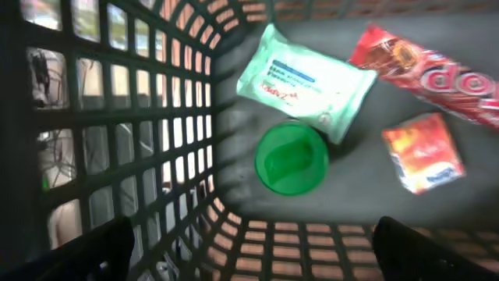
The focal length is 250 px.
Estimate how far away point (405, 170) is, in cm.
26.5
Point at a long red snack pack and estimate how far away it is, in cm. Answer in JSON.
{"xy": [429, 70], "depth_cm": 26.0}
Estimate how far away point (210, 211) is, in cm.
28.2
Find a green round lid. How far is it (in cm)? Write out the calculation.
Location: (291, 158)
Edge pixels: (291, 120), (291, 195)
Apparent size = 195 - 120 = 75 px
Actual size: about 6.6 cm
Depth = focal length * actual size / apparent size = 250 * 6.6 / 75 = 22.0 cm
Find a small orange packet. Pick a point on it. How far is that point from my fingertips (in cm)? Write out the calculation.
Where the fingertips would meet: at (248, 230), depth: about 9.5 cm
Small orange packet: at (424, 151), depth: about 25.8 cm
Ahead = object depth - fingertip depth = 25.8 - 9.5 = 16.3 cm
Right of the fingertips: about 17.9 cm
Down from the fingertips: about -2.3 cm
Total distance = sqrt(ahead^2 + right^2 + down^2) = sqrt(16.3^2 + 17.9^2 + (-2.3)^2) = 24.3 cm
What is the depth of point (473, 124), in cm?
27.0
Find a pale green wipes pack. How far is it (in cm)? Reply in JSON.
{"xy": [304, 79], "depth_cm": 26.6}
